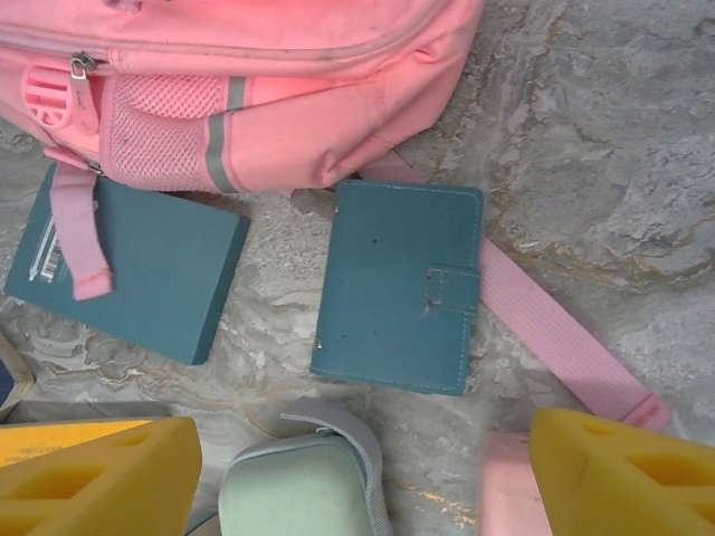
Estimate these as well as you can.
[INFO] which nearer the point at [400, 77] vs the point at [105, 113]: The point at [400, 77].
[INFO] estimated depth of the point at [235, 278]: 26.2 centimeters.
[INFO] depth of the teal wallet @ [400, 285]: 22.0 centimeters.
